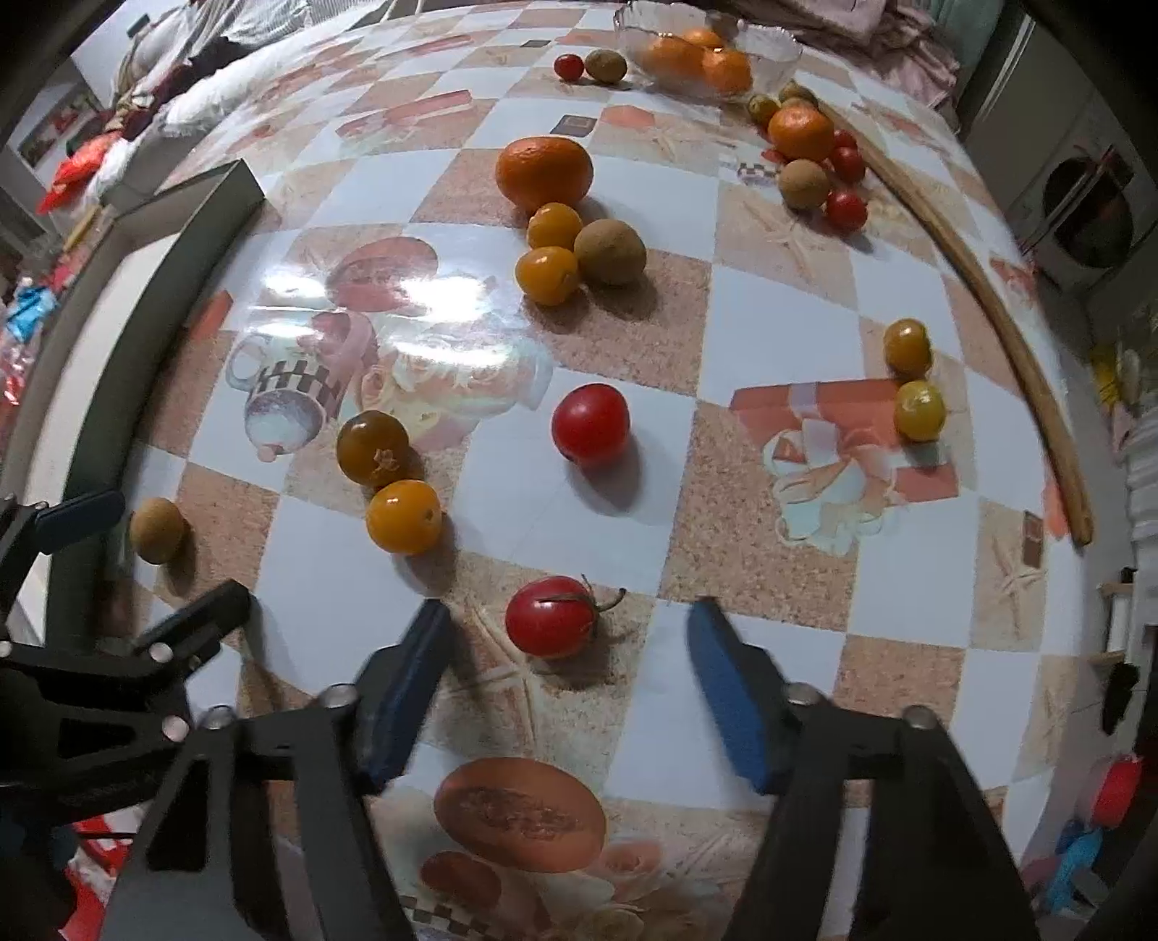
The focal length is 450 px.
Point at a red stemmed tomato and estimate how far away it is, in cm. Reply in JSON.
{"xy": [549, 616], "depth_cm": 10.7}
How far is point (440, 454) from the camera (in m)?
0.136
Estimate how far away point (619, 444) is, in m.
0.120
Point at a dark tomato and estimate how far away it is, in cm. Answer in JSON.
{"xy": [373, 447], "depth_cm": 11.9}
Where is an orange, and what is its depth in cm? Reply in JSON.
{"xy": [543, 173], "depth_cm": 13.3}
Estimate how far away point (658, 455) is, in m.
0.134
